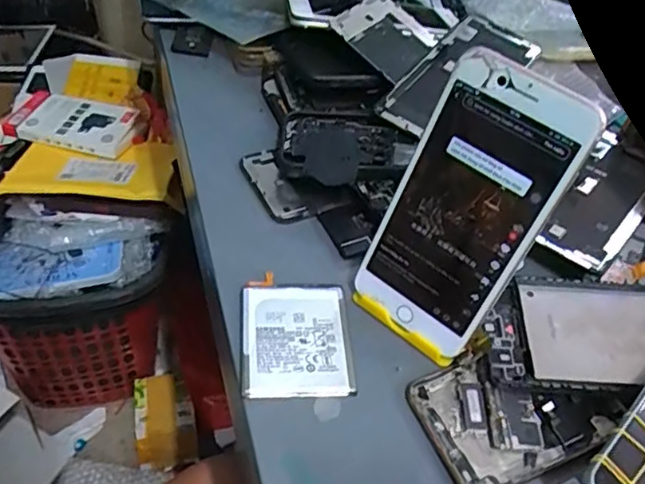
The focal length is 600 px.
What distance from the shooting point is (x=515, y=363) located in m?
0.337

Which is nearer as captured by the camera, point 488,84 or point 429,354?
point 488,84

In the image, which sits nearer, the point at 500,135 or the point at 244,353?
the point at 500,135

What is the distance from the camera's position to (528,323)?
1.159 feet

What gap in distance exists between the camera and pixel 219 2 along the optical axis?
1.692ft

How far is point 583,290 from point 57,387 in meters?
0.854

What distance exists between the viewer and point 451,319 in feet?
1.097

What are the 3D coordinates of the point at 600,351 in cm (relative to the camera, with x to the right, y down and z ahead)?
(16.0, 6.3, 34.7)

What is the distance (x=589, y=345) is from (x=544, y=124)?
143mm

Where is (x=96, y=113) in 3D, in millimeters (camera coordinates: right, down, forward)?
(-344, -195, 922)

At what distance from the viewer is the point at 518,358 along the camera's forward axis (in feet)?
1.112

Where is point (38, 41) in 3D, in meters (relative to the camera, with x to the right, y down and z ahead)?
(-0.676, -0.478, 1.440)

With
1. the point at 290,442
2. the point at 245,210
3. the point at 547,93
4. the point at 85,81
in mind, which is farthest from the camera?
the point at 85,81

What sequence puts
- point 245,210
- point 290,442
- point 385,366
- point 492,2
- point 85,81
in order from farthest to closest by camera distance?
1. point 85,81
2. point 492,2
3. point 245,210
4. point 385,366
5. point 290,442

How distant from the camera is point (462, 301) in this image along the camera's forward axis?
0.328 meters

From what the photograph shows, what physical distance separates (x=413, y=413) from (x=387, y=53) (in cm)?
28.4

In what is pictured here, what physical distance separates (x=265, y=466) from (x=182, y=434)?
2.393 feet

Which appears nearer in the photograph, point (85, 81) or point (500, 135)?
point (500, 135)

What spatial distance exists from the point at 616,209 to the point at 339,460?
257mm

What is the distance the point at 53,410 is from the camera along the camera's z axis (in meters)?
1.026

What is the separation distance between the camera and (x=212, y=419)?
0.973 meters

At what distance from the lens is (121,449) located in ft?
3.341

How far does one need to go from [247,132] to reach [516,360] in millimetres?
252
